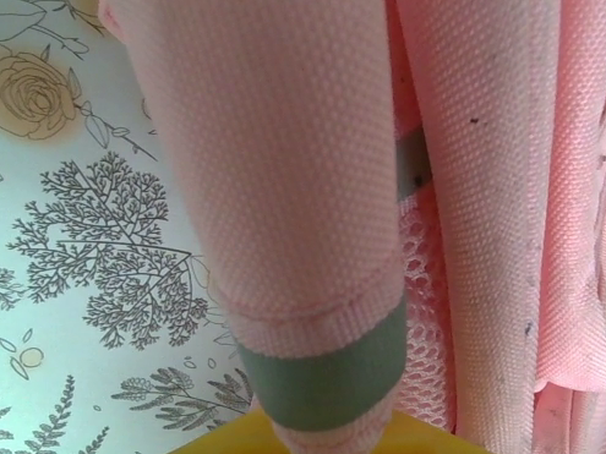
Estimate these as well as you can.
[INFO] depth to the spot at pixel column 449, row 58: 73 mm
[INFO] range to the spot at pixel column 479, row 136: 77 mm
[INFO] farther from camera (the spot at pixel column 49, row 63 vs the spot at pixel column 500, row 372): the spot at pixel column 49, row 63
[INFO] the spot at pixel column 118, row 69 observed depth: 172 mm
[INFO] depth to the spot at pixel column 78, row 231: 173 mm
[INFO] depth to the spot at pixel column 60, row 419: 180 mm
